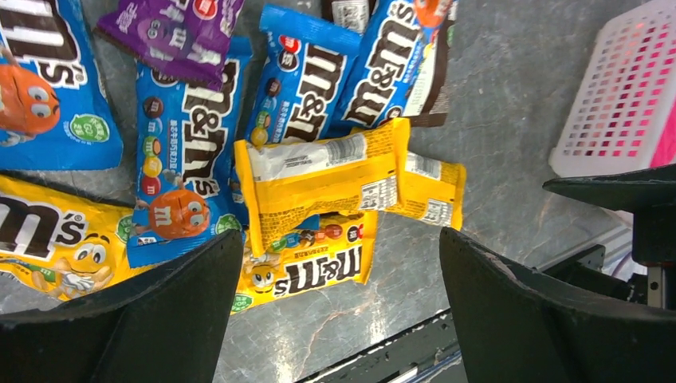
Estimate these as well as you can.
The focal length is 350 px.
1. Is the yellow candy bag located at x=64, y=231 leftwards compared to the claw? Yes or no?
Yes.
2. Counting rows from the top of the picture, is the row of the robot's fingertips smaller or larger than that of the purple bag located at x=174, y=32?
Larger.
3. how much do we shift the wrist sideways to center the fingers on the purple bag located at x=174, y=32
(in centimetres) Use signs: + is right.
-7.9
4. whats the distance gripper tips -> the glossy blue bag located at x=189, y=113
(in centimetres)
10.6
